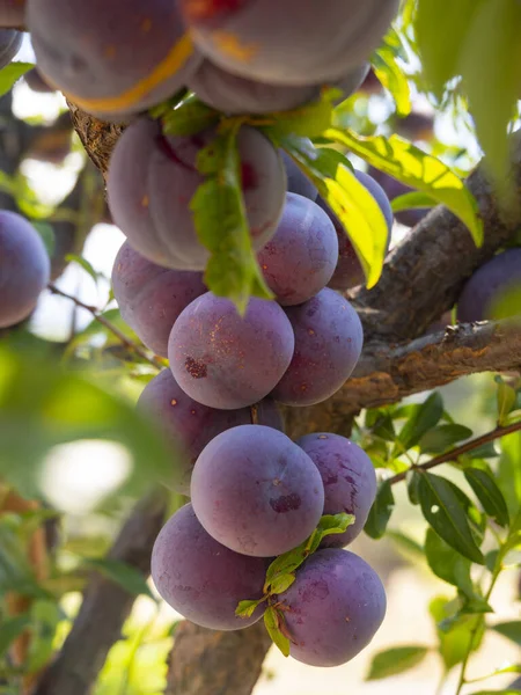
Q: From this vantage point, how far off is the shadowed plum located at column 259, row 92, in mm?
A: around 373 mm
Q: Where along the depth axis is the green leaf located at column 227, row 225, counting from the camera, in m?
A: around 0.373 m
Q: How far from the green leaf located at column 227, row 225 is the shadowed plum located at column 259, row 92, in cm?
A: around 4.3 cm
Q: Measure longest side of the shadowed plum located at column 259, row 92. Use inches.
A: around 2.1 in
